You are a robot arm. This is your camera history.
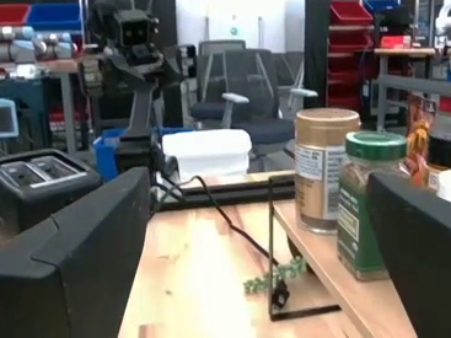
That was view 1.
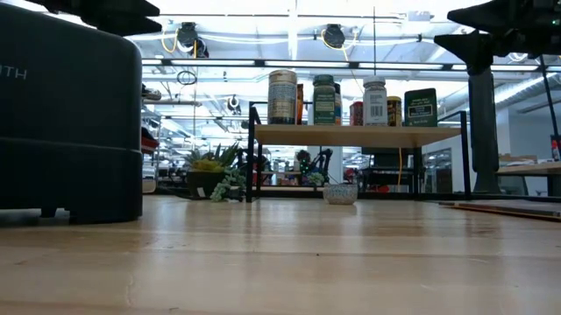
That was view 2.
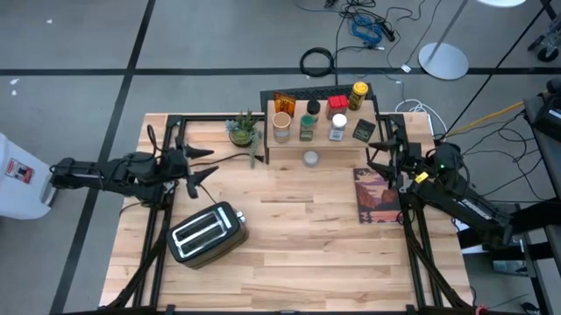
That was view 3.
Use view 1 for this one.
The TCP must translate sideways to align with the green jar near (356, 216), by 88 millimetres to the right.
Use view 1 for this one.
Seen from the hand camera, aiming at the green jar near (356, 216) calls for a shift down.
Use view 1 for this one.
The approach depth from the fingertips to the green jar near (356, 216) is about 154 millimetres.
